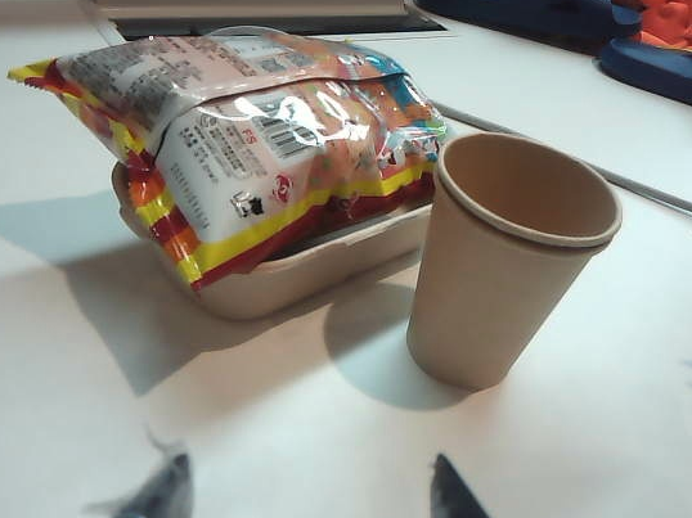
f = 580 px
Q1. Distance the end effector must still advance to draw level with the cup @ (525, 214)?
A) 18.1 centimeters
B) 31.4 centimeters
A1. A

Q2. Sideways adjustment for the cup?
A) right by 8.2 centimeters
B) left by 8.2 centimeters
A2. A

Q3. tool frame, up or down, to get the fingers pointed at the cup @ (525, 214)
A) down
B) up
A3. A

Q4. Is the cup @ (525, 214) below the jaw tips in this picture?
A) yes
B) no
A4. B

